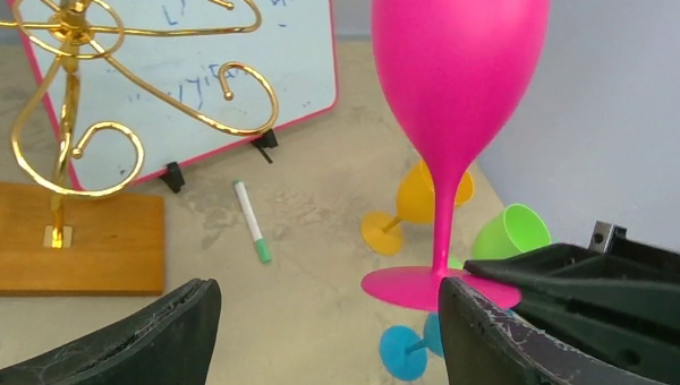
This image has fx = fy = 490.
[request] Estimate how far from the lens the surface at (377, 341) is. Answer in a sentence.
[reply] The depth is 64.5 cm.
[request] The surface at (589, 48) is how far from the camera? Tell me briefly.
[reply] Roughly 79.1 cm from the viewpoint.
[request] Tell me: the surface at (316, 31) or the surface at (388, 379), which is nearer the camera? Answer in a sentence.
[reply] The nearer one is the surface at (388, 379).
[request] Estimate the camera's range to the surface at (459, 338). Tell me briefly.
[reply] Roughly 11.9 cm.
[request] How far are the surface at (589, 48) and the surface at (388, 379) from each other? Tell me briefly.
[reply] Somewhere around 61.7 cm.
